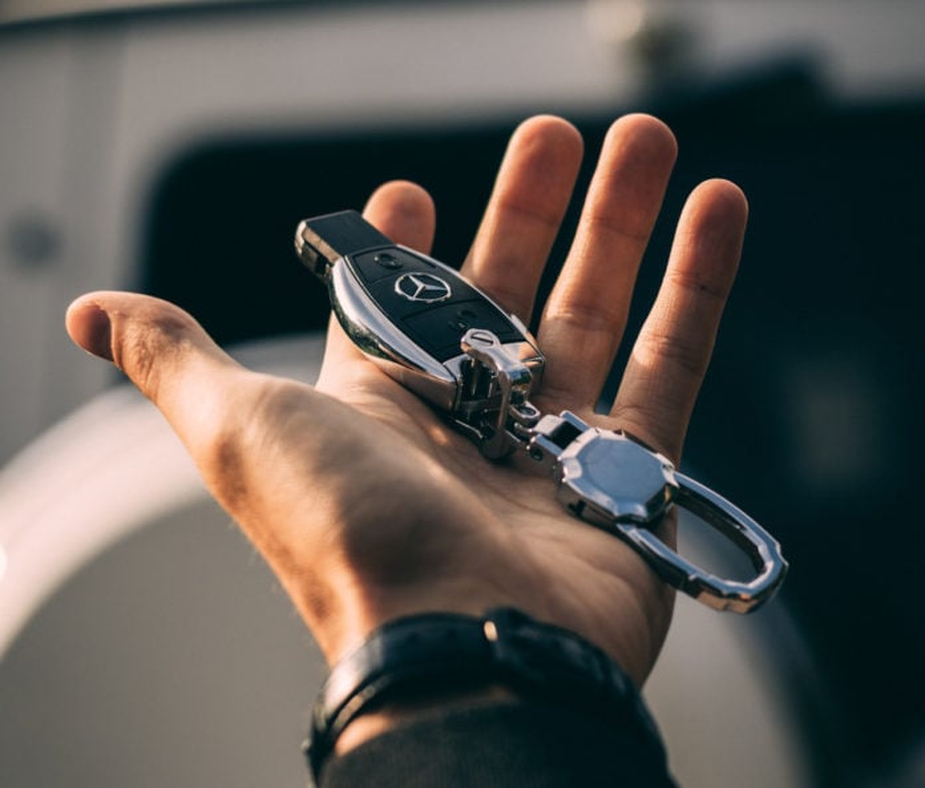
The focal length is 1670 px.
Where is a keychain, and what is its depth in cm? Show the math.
Location: (503, 411)
Edge pixels: (299, 227), (766, 598)
Size in pixels = sqrt((766 - 299)^2 + (598 - 227)^2) = 596 px
Physical size: about 14.1 cm
Depth = focal length * physical size / size in pixels = 1670 * 14.1 / 596 = 39.5 cm
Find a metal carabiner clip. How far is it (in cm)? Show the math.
Location: (645, 498)
Edge pixels: (536, 427), (772, 591)
Size in pixels = sqrt((772 - 536)^2 + (591 - 427)^2) = 287 px
Physical size: about 6.4 cm
Depth = focal length * physical size / size in pixels = 1670 * 6.4 / 287 = 37.2 cm
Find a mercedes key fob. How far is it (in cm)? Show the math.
Location: (423, 323)
Edge pixels: (306, 219), (516, 403)
Size in pixels = sqrt((516 - 306)^2 + (403 - 219)^2) = 279 px
Physical size: about 6.9 cm
Depth = focal length * physical size / size in pixels = 1670 * 6.9 / 279 = 41.3 cm
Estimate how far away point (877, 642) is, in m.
0.479
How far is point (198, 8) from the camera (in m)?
0.503
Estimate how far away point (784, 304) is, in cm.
49.7
